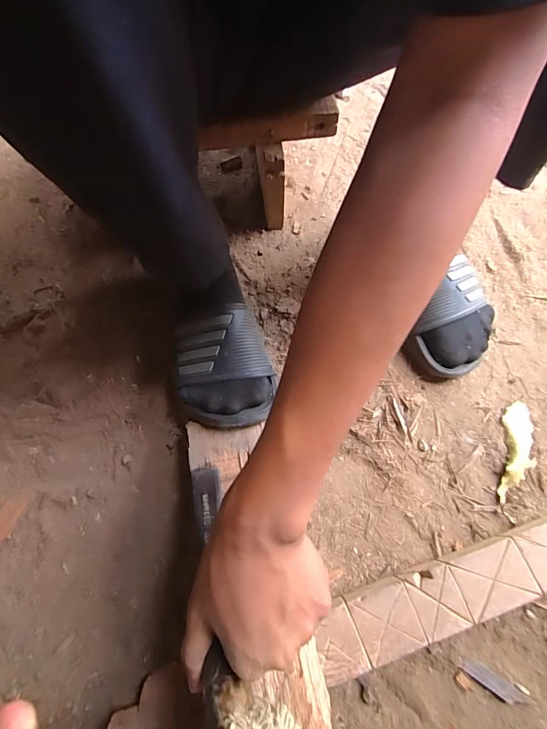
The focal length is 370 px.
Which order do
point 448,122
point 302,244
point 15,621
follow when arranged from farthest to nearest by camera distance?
1. point 302,244
2. point 15,621
3. point 448,122

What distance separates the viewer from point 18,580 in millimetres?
381

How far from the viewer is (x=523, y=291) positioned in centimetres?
51.7

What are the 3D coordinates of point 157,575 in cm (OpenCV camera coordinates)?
(-11.7, 21.3, 37.7)

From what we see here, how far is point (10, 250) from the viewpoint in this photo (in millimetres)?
528

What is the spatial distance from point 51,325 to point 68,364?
66 mm

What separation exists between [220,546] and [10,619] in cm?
31.0

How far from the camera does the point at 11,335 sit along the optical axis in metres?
0.478

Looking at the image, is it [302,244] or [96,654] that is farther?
[302,244]

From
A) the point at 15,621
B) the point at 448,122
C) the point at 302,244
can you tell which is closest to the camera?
the point at 448,122

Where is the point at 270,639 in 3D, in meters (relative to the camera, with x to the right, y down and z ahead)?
(-0.002, 0.158, 0.214)

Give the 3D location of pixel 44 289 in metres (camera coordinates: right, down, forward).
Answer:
(-0.306, -0.100, 0.496)

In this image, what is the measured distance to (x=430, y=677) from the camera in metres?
0.342

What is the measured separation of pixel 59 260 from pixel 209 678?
0.509m

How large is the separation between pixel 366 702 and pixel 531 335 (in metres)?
0.450

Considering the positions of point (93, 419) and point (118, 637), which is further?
point (93, 419)

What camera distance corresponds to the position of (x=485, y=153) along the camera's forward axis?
16.1 cm

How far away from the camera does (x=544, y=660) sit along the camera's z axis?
0.343 metres

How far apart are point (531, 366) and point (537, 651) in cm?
29.9

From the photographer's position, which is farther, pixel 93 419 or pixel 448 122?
pixel 93 419

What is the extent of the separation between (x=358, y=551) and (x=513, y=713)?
17.8cm

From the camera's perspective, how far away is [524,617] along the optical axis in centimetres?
35.4

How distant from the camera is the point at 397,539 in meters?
0.382
